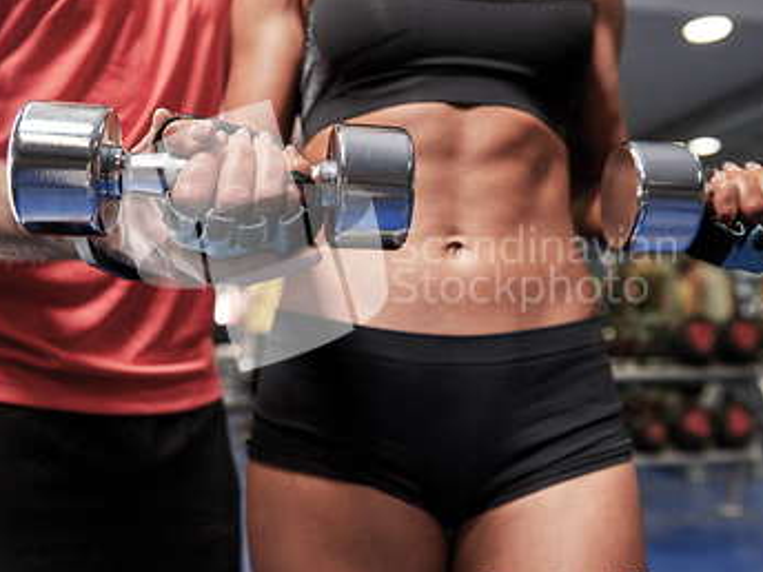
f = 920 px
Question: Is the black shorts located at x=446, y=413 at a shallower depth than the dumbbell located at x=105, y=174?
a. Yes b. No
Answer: b.

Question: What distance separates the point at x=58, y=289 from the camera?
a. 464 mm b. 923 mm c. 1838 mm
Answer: b.

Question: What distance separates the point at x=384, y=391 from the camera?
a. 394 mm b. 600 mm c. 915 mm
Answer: c.

